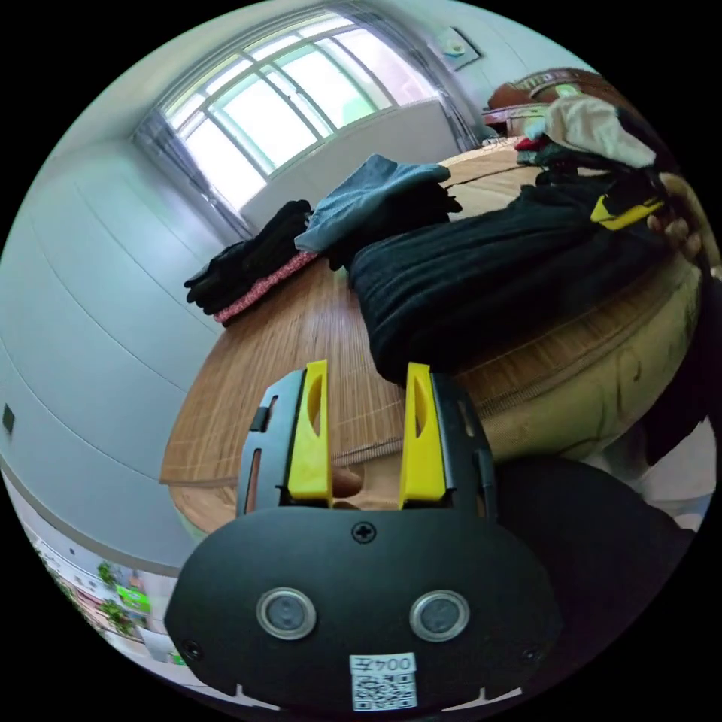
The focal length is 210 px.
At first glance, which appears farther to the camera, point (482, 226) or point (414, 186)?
point (414, 186)

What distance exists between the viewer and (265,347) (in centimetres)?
48.5

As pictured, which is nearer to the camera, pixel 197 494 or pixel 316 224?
pixel 197 494

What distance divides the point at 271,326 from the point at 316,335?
0.243 metres

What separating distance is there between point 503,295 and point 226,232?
113.49 inches

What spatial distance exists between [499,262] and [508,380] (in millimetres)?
107

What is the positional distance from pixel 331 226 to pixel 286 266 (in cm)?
39.5

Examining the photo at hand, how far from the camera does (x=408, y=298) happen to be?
17.3cm

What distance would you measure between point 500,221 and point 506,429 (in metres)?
0.253

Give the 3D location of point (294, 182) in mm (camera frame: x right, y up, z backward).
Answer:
(-726, 1950, -1660)

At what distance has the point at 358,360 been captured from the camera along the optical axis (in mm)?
283

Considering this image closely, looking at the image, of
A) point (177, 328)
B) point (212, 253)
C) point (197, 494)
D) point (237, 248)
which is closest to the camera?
point (197, 494)

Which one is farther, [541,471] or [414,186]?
[414,186]

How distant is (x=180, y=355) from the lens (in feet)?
3.935

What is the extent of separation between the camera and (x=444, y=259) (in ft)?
0.585

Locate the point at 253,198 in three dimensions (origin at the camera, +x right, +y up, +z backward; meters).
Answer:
(-1.224, 1.888, -1.728)

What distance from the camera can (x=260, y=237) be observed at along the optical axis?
0.599m

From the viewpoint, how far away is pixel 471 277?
156mm

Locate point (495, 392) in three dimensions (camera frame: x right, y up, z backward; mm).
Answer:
(117, -22, -165)

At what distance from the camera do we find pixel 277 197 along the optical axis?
1.760 metres

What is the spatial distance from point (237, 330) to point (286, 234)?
15.93 inches

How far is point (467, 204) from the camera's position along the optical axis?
420 millimetres

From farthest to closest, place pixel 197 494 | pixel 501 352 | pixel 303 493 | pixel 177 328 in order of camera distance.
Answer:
pixel 177 328 > pixel 197 494 > pixel 501 352 > pixel 303 493
